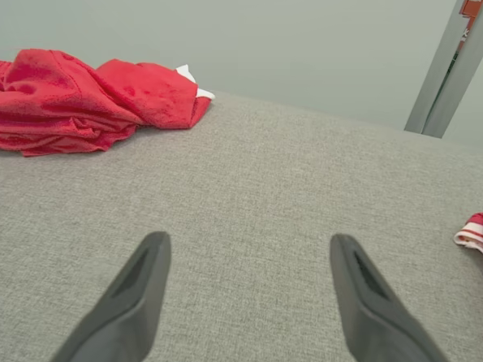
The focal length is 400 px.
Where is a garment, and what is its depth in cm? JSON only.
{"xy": [45, 105], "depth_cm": 27.6}
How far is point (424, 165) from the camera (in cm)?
37.0
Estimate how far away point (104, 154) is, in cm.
31.6
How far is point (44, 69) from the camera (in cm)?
29.4
